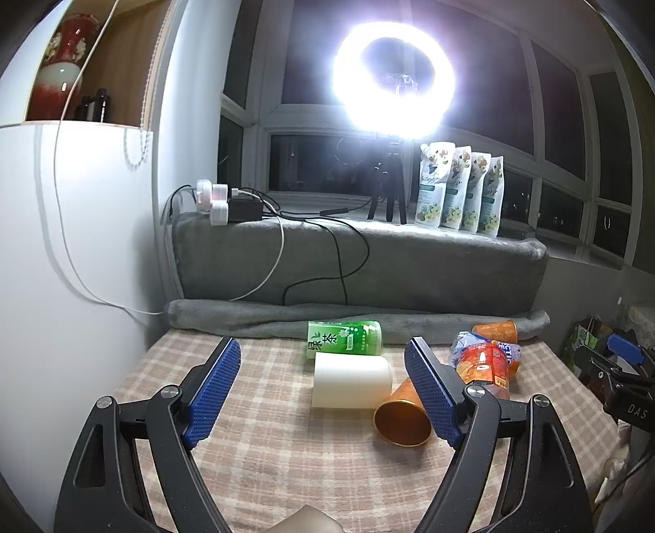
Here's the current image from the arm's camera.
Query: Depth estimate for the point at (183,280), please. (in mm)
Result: Roughly 460 mm
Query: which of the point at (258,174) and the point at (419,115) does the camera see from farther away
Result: The point at (258,174)
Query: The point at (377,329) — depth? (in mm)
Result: Roughly 375 mm
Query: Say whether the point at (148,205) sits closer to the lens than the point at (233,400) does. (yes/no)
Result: No
